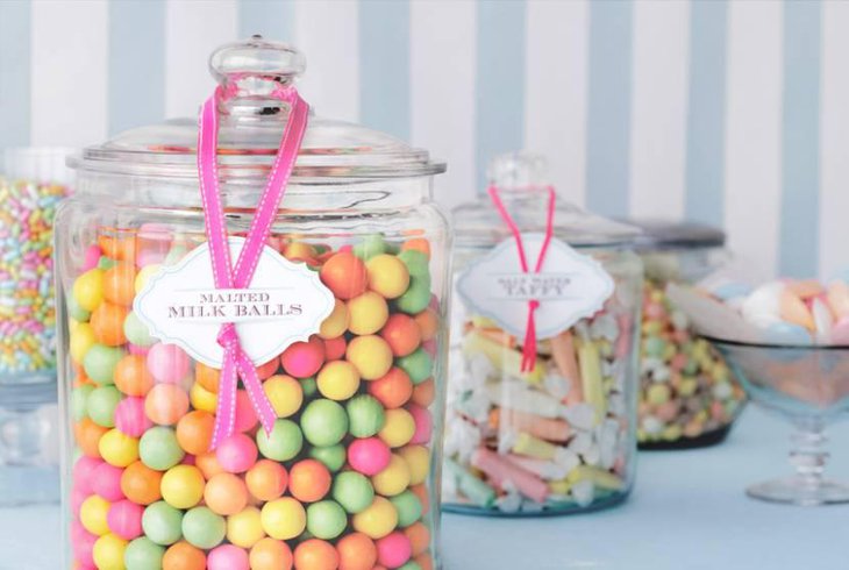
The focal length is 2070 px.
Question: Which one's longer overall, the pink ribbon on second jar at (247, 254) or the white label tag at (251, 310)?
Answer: the pink ribbon on second jar

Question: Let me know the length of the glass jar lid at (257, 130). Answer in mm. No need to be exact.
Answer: 173 mm

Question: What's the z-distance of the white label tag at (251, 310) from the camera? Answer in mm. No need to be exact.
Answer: 921 mm

